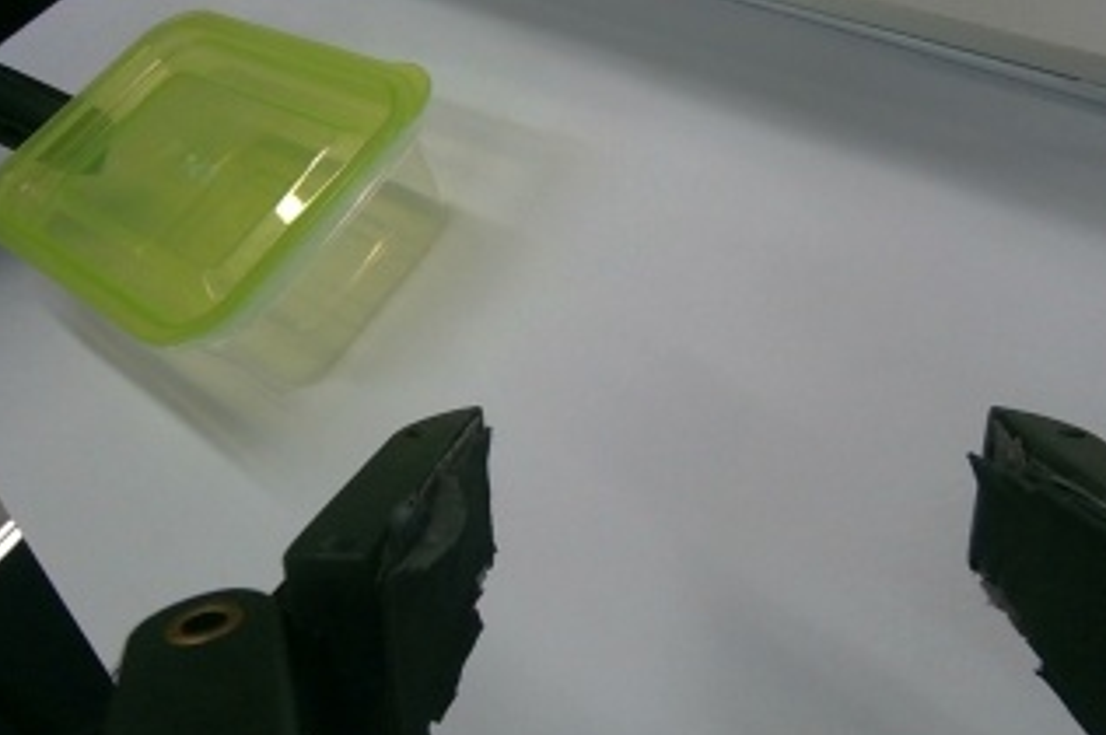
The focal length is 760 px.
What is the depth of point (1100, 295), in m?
0.198
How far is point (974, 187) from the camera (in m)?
0.223
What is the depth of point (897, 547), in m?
0.182
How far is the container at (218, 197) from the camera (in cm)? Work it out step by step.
Real size ≈ 11.2 cm
Opposite edges: (127, 328), (328, 46)
Size in pixels = √((328 - 127)² + (328 - 46)²) = 346 px
Depth = focal length × real size / size in pixels = 760 × 11.2 / 346 = 24.6 cm
